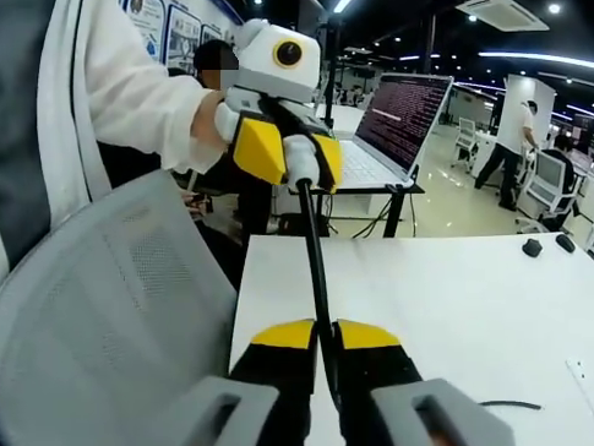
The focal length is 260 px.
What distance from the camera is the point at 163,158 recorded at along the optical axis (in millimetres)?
286

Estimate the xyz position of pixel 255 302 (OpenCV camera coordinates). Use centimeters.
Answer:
(-7.1, 13.0, 41.0)

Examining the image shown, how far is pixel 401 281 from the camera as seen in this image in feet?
1.518

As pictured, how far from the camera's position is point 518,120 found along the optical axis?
216.9 cm

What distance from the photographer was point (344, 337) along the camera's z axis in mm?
93

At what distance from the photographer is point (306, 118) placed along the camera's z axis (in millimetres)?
193

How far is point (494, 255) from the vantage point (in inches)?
20.80

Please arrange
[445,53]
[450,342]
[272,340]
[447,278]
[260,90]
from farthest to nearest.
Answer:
[445,53]
[447,278]
[450,342]
[260,90]
[272,340]

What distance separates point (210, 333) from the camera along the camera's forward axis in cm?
33.0

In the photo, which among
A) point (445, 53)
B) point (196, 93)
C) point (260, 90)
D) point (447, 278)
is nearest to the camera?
point (260, 90)

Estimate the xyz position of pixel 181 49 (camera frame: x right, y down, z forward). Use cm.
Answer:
(-130.3, -179.3, 210.3)

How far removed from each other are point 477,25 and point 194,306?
197.17 inches

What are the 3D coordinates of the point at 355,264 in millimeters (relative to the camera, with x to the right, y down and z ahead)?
(117, 84, 508)

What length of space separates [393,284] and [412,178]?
23.5cm

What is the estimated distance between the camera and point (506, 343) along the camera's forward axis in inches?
11.89

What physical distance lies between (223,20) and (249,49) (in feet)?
12.881

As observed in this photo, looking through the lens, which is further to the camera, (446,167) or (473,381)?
(446,167)

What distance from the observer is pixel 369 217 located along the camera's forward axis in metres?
2.073

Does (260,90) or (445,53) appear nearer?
(260,90)

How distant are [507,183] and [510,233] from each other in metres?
0.992

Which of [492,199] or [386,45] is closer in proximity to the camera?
[492,199]

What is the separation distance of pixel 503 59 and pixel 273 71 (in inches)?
249.94

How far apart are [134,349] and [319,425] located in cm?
22.1
